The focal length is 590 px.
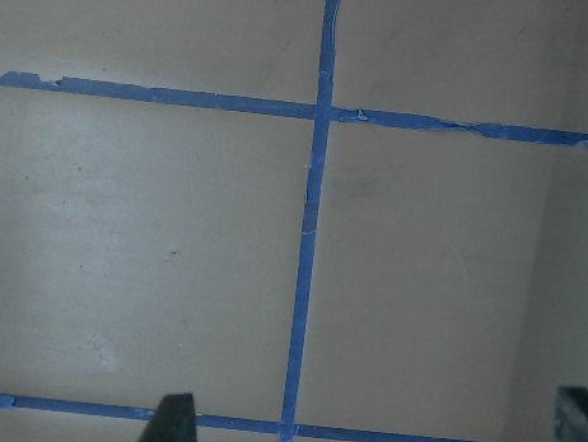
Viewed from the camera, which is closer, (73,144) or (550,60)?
(550,60)

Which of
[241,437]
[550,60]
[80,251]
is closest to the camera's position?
[550,60]

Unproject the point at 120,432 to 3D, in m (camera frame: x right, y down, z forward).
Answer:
(-0.131, 0.160, 0.466)

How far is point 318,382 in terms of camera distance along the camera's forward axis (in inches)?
17.52

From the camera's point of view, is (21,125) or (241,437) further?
(241,437)

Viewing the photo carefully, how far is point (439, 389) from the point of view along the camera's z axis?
1.444 ft

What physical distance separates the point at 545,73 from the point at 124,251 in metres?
0.315

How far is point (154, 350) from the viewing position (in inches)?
17.59

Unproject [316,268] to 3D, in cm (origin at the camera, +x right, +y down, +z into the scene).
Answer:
(1.6, 3.3, 42.2)

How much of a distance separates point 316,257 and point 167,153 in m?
0.126

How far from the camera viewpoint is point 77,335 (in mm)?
448

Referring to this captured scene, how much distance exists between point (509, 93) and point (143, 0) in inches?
9.81

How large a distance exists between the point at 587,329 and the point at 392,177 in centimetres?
18.3

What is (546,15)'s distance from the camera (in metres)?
0.367

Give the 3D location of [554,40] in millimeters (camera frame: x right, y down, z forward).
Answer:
(171, -119, 370)

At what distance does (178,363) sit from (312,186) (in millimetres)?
167

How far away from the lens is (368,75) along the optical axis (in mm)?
385

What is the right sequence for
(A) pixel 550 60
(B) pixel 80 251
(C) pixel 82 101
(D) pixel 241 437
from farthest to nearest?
(D) pixel 241 437
(B) pixel 80 251
(C) pixel 82 101
(A) pixel 550 60

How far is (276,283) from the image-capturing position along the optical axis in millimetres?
427

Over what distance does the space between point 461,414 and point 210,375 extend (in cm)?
19.0

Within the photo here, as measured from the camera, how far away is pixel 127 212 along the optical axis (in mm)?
420

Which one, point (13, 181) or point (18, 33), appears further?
point (13, 181)

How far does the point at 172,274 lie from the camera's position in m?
0.430
